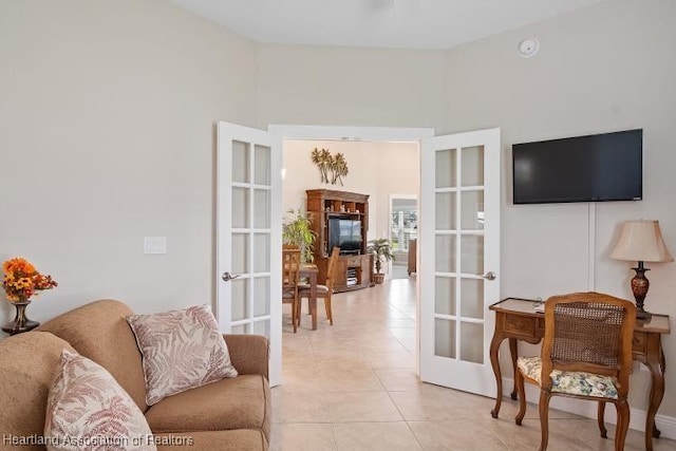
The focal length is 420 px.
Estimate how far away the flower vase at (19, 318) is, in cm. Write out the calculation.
Opposite edges: (2, 327), (38, 326)
Real size ≈ 18.3 cm
Apparent size = √((38 − 2)² + (327 − 326)²) = 36 px
Distance from the camera = focal length × real size / apparent size = 420 × 18.3 / 36 = 213.5 cm
